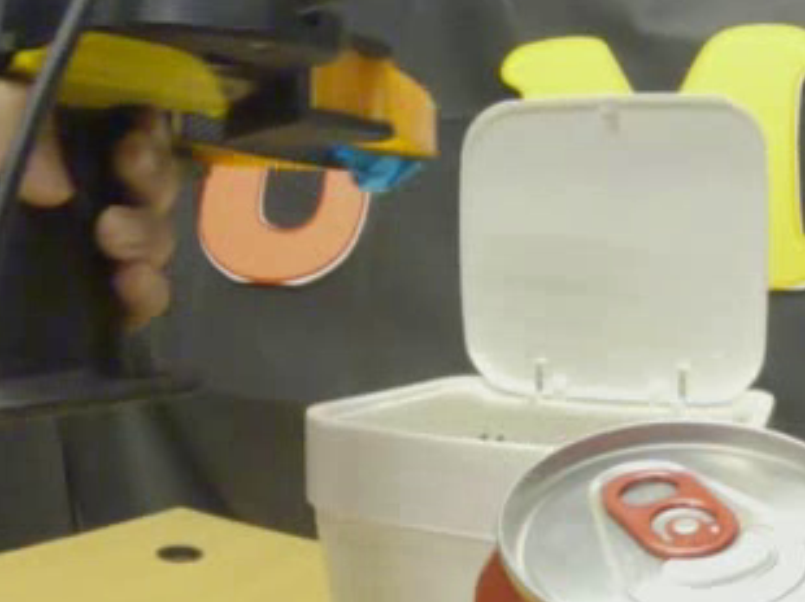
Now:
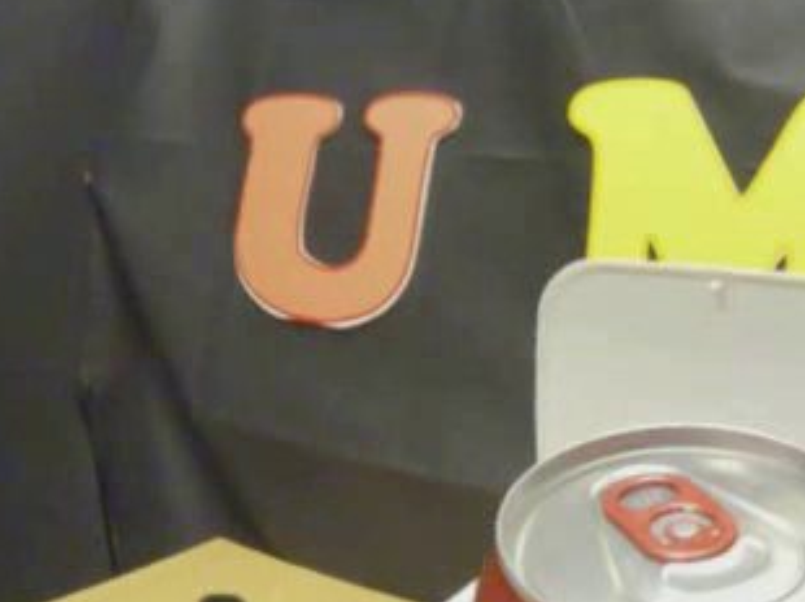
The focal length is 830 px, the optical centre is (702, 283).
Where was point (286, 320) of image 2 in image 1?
[245, 282]
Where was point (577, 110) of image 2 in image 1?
[509, 68]
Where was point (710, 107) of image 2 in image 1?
[625, 57]
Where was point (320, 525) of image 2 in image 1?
[274, 476]
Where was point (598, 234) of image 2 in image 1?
hidden
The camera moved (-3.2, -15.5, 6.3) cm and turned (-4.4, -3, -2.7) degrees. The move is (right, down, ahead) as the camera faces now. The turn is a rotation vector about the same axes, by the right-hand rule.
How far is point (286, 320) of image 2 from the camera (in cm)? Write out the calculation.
Same point in image 1: (245, 282)
Lens distortion: too large to triangulate
Estimated depth: about 88.8 cm
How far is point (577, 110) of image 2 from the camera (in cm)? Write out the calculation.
Same point in image 1: (509, 68)
Lens distortion: too large to triangulate
Estimated depth: about 81.9 cm
